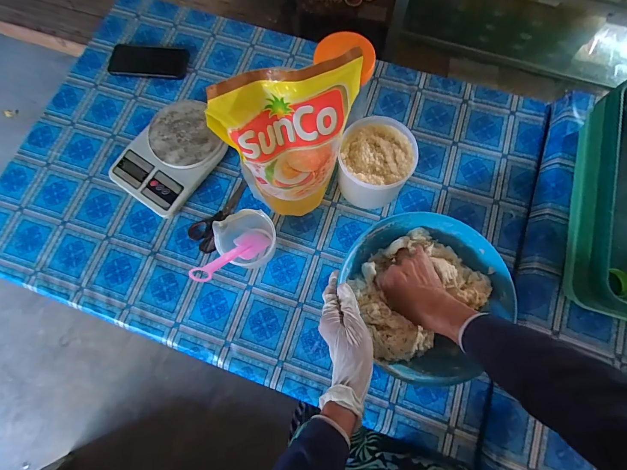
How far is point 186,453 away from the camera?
1.096 m

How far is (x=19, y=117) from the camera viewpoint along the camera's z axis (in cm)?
139.8

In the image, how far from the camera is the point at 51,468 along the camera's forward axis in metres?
1.027

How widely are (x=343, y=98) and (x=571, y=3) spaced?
1.160m

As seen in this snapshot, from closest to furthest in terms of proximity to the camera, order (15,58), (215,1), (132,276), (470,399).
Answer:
(470,399), (132,276), (215,1), (15,58)

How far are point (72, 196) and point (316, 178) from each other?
487 mm

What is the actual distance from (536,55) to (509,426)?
1.273m

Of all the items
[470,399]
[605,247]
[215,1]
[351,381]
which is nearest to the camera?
[351,381]

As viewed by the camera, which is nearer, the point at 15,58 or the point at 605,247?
the point at 605,247

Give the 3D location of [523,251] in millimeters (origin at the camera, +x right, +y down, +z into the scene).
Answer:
(371, 29, 565)

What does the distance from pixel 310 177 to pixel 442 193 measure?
27.5cm

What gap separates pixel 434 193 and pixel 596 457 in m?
0.427

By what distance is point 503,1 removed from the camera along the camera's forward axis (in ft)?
3.581

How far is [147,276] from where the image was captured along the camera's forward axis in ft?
1.887

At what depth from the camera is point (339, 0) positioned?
963mm

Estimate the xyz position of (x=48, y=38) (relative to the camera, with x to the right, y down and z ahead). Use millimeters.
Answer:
(-879, -651, 1061)

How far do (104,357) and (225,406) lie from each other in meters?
0.482

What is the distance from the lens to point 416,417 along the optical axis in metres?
0.503

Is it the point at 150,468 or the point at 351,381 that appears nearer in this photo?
the point at 351,381

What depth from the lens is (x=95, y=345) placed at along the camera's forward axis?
118.9 cm

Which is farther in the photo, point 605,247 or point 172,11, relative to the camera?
point 172,11

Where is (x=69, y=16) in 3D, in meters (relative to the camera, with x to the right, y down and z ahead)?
(-0.827, -0.741, 1.084)

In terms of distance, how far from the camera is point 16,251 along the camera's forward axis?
58.4cm
